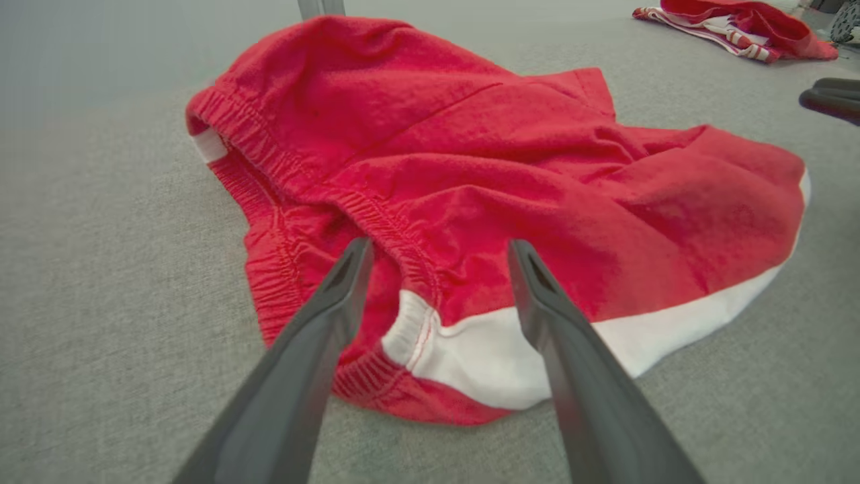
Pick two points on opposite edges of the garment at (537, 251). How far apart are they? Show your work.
Real span ~ 26.5 cm
Opposite edges: (216, 175), (748, 302)
Span in pixels = sqrt((748 - 216)**2 + (302 - 175)**2) = 547 px
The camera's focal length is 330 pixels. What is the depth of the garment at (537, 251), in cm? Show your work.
Distance from the camera = focal length * real span / span in pixels = 330 * 26.5 / 547 = 16.0 cm
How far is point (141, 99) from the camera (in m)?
0.268
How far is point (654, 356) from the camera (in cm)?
12.8
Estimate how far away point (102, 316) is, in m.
0.133
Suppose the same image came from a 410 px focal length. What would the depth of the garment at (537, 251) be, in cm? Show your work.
Distance from the camera = focal length * real span / span in pixels = 410 * 26.5 / 547 = 19.9 cm
